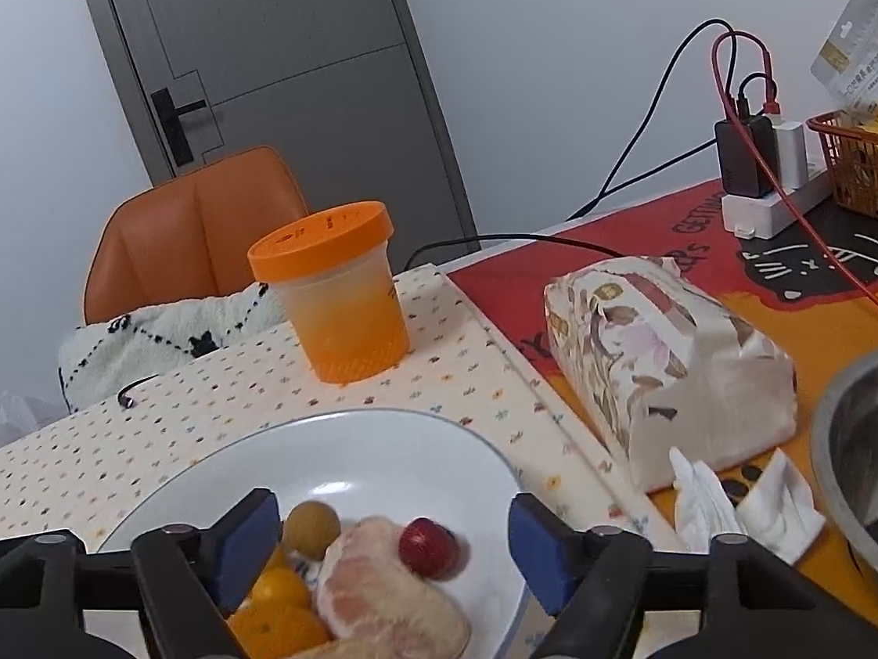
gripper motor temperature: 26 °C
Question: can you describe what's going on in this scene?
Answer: a gripper is reaching over a white plate of fruit on a table with a patterned cloth. behind it there's a container with an orange lid, a floral-covered pack and some plugged-in chargers. an orange-brown chair and a closed door are in the background.

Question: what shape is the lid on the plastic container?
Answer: round, like a flat disc

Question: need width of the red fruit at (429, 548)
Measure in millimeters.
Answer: 24 mm.

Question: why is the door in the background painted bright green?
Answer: it's not green, the door is grey.

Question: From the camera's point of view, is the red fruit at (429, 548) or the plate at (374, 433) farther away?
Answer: The plate.

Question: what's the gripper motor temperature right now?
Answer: 26 °c

